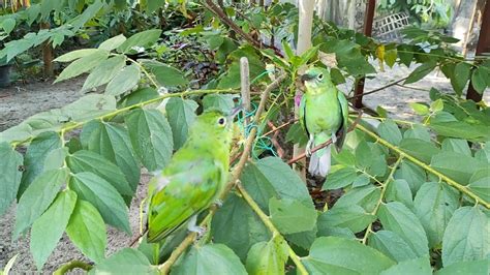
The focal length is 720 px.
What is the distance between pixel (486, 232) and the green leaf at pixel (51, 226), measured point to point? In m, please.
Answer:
Just about 0.53 meters.
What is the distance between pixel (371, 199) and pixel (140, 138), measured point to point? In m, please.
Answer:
Just about 0.33 meters.
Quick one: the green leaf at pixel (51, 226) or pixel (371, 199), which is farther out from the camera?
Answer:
Looks like pixel (371, 199).
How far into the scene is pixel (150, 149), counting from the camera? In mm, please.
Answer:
Maybe 970 millimeters.
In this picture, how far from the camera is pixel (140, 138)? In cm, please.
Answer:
Around 97 centimeters.
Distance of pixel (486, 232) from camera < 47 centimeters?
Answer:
no
